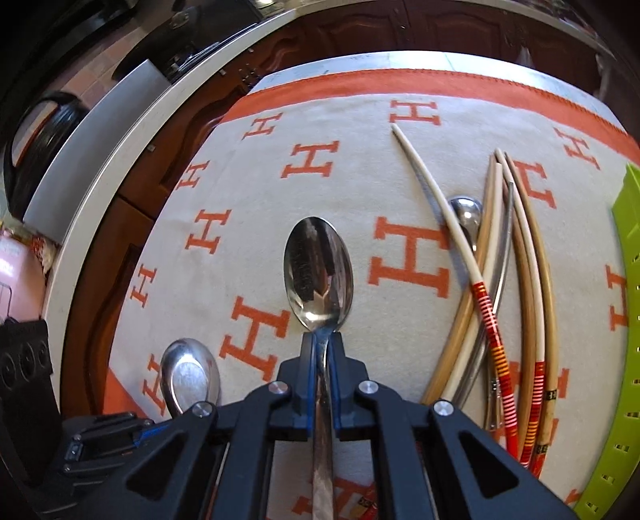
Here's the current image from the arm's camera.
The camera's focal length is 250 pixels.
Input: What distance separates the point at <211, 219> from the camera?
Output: It's 21.1 centimetres away.
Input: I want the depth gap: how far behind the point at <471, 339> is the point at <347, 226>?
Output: Something like 5.5 centimetres.
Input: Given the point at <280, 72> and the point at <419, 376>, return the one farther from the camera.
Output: That's the point at <280, 72>.
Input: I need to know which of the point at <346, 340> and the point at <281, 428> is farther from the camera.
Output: the point at <346, 340>
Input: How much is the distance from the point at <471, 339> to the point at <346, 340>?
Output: Around 6.7 centimetres, point to point.
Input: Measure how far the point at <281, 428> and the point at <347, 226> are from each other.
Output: It comes to 12.4 centimetres.
